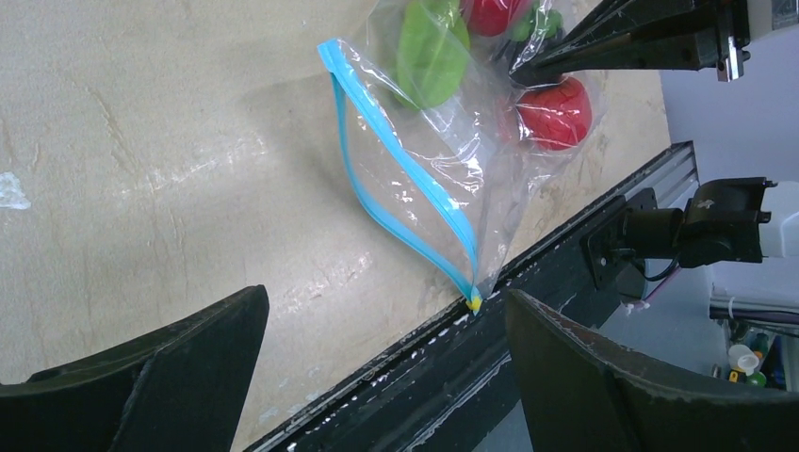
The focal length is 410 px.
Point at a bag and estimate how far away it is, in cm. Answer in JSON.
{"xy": [459, 138], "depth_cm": 35.6}
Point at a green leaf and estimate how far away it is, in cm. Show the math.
Location: (433, 56)
Opposite edges: (398, 53), (470, 55)
Span in the image = sqrt((470 - 398)^2 + (55 - 53)^2) = 72 px
Physical span ≈ 5.4 cm
Distance from the camera = focal length * physical span / span in the image = 410 * 5.4 / 72 = 30.8 cm
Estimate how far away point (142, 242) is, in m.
0.22
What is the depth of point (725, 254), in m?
0.41
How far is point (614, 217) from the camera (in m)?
0.51
